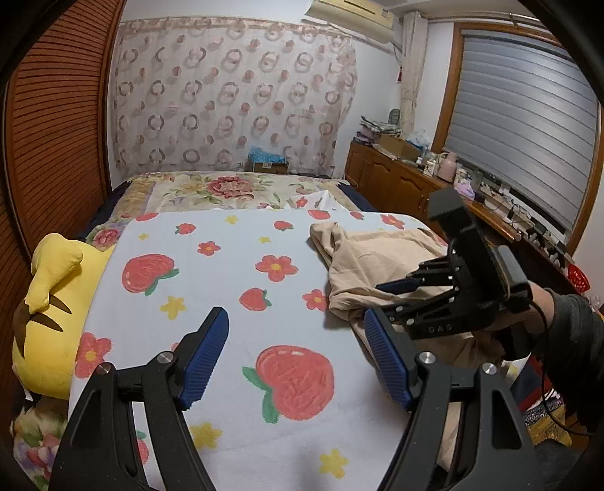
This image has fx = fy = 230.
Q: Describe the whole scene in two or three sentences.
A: A bedroom is seen through a wide-angle view, with a white sheet printed with strawberries and flowers spread over a bed and a crumpled beige cloth lying on it. A person's hand holds a black gripper device on the right, and two black gripper fingers with blue pads reach in from the bottom. A yellow plush toy sits on the left, with a patterned curtain at the back and a cluttered wooden cabinet beside a window with grey blinds.
Q: Can you tell me whether point 196,313 or point 296,415 is closer to the camera?
A: point 296,415
Q: Checking: how far is the white sheet seen at 226,286 from my camera right now in millimetres? Say it as you would aloud.
A: two hundred fifty-eight millimetres
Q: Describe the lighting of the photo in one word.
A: Bright
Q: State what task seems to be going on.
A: Someone appears to be handling a beige cloth on a bed with hand-held grippers, perhaps to fold it.
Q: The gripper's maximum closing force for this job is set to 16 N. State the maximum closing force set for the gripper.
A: The maximum closing force is set to 16 N.
Q: What is the true 3D distance from point 425,208 to the white sheet seen at 226,286 in millimetres? Say it as you would aloud.
A: one thousand five hundred thirty-five millimetres
